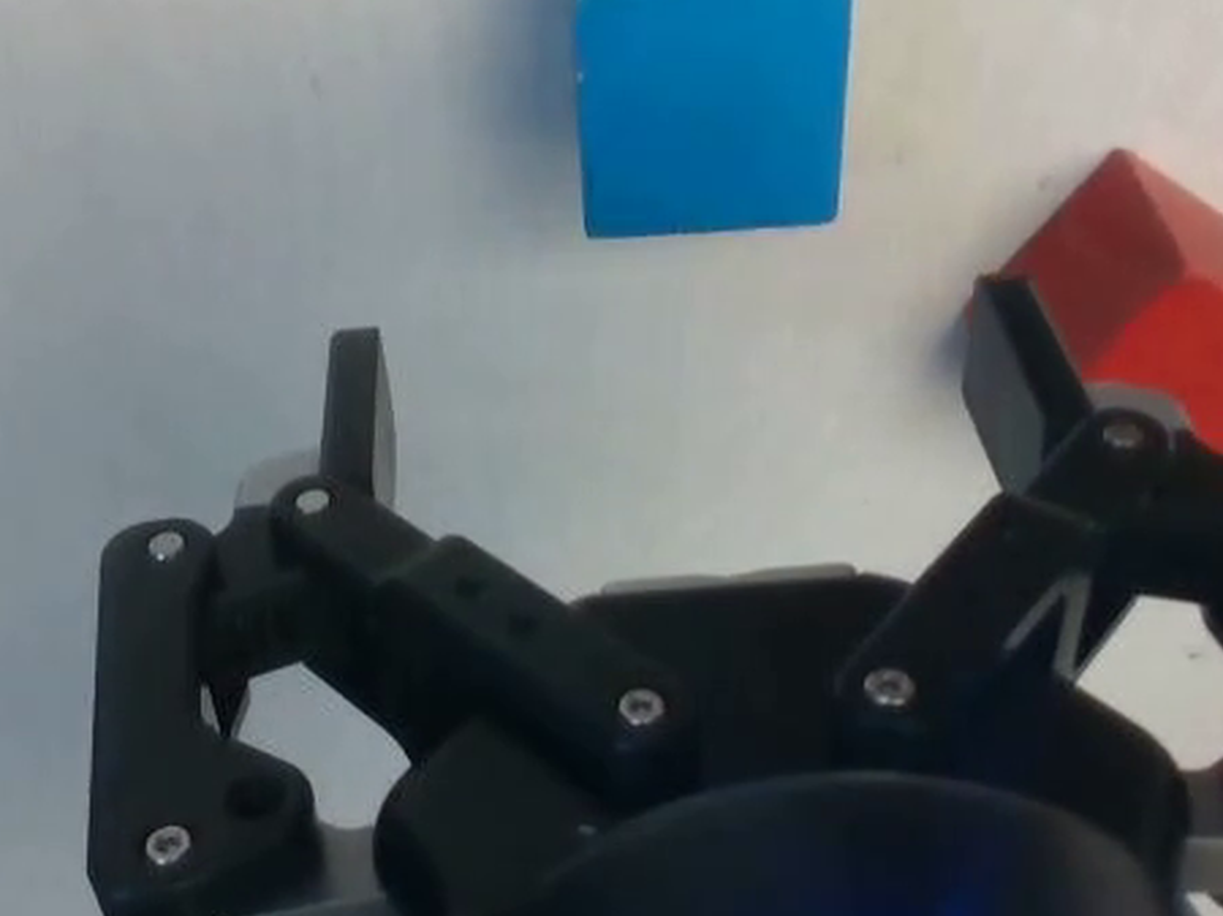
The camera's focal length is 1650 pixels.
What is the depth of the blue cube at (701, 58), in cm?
28.8
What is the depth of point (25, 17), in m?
0.344
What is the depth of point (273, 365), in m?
0.400
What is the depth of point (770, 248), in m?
0.377
